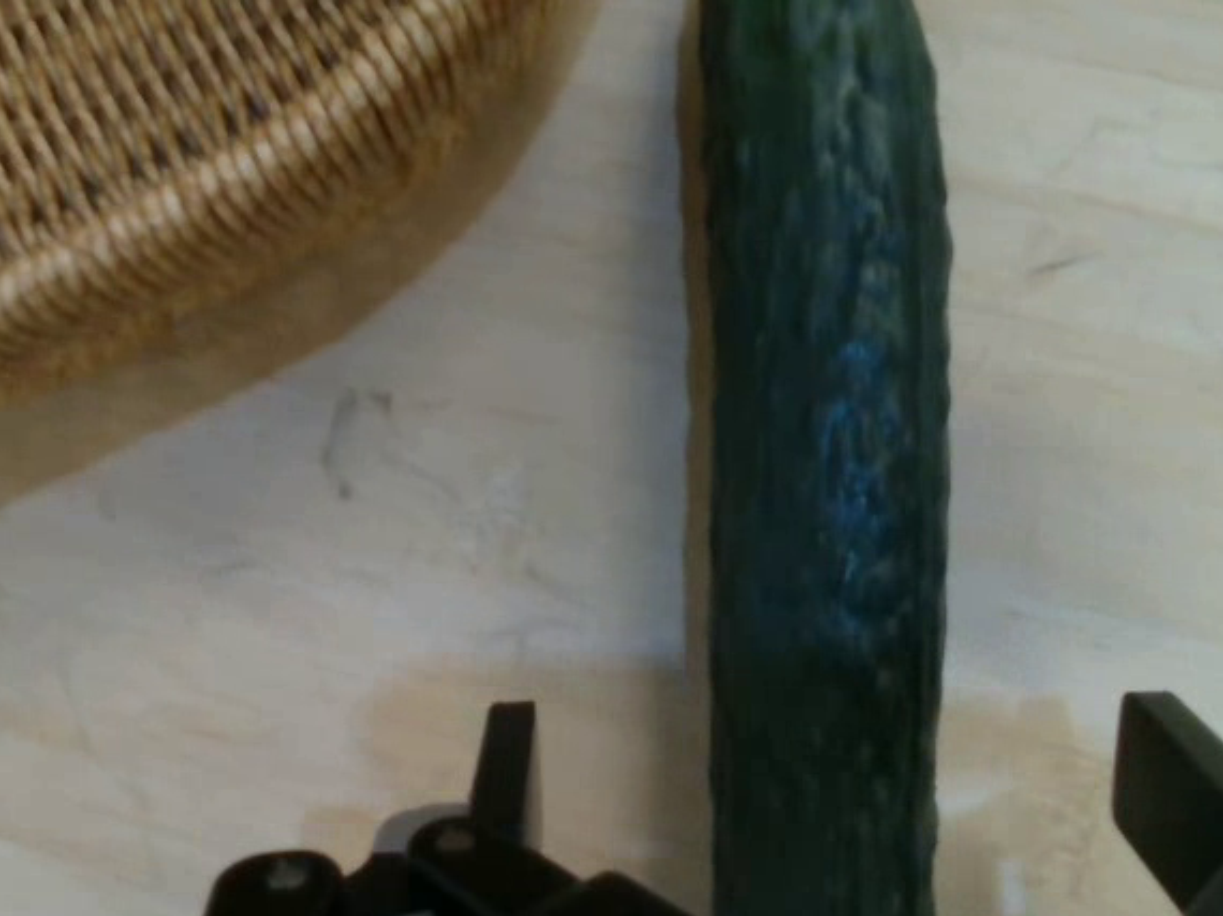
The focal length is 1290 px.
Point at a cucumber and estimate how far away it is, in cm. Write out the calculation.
Position in the image: (829, 237)
Edges: (713, 474), (946, 470)
Apparent span = √((946 - 713)² + (474 - 470)²) = 233 px
Real span ≈ 3.5 cm
Distance = focal length · real span / apparent span = 1290 · 3.5 / 233 = 19.4 cm
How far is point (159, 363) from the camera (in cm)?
25.6
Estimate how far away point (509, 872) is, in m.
0.12
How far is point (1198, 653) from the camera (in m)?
0.22
